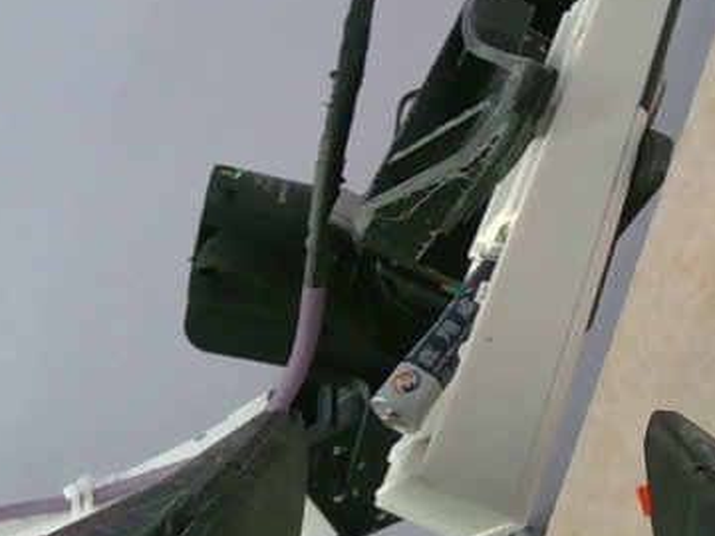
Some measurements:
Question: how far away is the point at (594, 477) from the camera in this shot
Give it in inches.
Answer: The depth is 27.5in.

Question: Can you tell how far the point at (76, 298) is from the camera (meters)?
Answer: Somewhere near 0.739m.

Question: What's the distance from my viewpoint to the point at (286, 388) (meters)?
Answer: I'd estimate 0.329m.

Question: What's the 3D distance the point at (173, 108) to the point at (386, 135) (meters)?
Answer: It's about 0.175m.

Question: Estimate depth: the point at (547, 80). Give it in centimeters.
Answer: Looks like 18.0cm.

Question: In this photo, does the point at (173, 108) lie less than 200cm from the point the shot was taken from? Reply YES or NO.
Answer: YES

